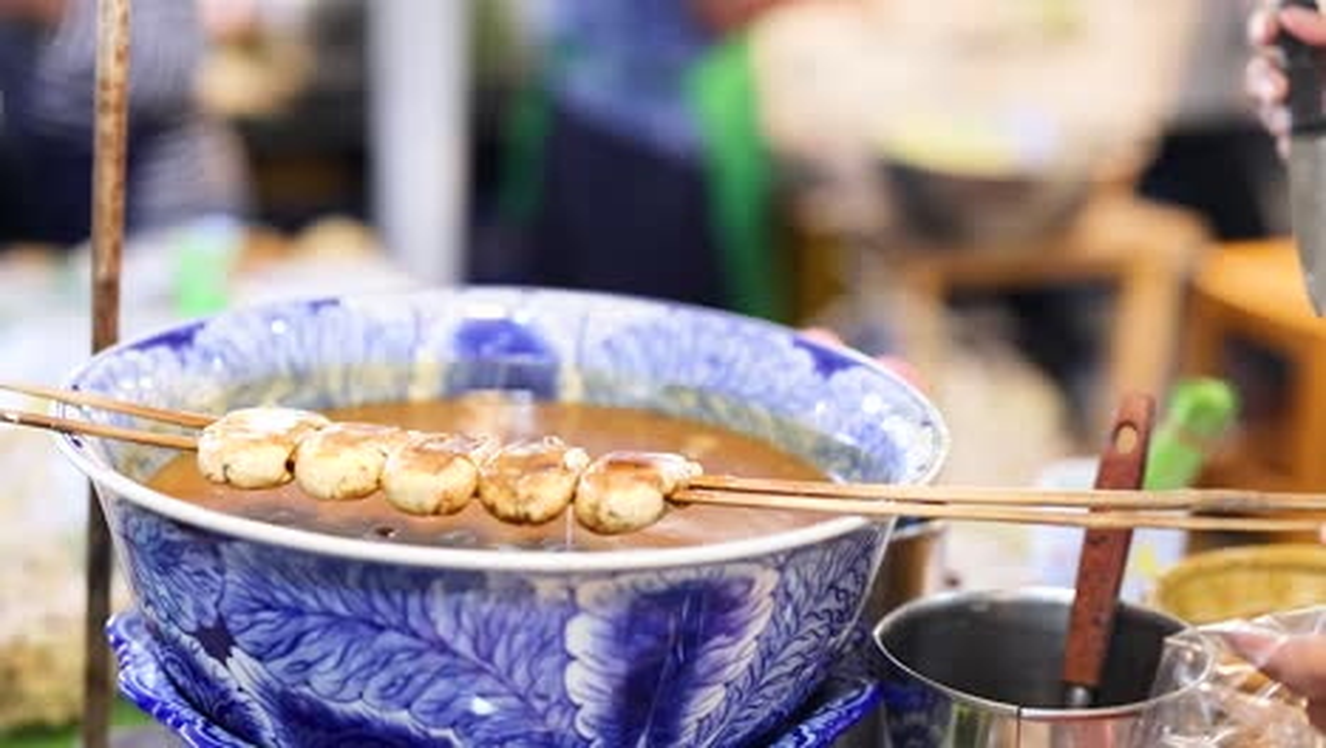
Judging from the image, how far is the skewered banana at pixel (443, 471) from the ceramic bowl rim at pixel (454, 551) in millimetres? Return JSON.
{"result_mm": 79}
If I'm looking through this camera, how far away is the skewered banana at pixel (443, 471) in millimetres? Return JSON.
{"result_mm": 1047}
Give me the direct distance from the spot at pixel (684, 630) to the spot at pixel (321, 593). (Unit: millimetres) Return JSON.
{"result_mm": 141}
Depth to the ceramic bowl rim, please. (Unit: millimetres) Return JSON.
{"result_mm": 973}
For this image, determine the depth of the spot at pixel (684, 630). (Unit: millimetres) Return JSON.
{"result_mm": 1001}
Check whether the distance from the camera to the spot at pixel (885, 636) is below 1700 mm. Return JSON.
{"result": true}
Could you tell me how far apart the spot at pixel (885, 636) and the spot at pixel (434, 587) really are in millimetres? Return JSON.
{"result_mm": 276}
